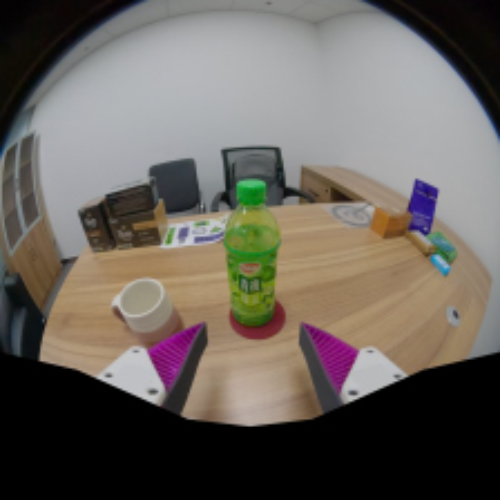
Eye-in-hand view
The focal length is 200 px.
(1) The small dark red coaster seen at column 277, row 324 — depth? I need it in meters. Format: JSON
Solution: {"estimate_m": 0.280}
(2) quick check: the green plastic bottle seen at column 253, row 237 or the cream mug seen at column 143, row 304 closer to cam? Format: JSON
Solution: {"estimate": "green plastic bottle"}
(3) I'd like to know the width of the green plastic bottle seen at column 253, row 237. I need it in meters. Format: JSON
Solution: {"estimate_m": 0.053}
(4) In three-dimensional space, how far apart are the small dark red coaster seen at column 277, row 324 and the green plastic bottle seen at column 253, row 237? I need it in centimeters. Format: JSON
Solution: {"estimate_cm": 15.3}
